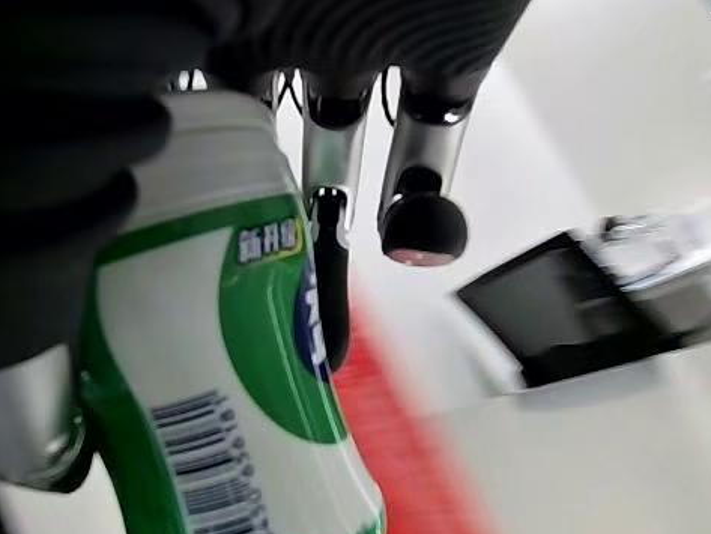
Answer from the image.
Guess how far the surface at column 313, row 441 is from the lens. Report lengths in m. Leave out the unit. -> 0.081
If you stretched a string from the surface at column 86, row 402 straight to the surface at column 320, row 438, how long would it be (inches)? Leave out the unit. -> 1.6
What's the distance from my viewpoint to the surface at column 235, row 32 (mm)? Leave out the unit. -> 58
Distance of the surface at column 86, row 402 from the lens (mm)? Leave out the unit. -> 73
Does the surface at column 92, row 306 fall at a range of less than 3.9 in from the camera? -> yep
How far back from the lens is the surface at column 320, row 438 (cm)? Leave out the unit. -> 8.2
